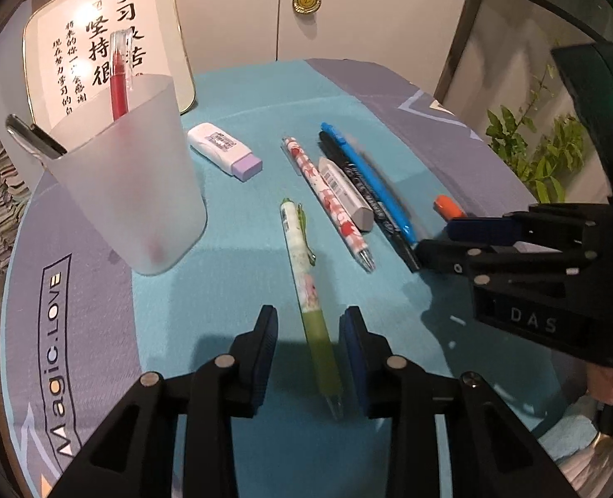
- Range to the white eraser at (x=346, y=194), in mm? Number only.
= 158
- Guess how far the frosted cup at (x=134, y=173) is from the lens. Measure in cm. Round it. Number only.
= 9
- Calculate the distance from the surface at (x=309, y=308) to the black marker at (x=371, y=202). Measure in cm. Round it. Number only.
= 8
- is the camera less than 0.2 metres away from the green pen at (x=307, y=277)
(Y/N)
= Y
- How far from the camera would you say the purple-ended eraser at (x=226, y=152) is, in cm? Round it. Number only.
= 18
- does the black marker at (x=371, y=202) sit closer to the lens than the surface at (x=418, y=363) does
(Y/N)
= N
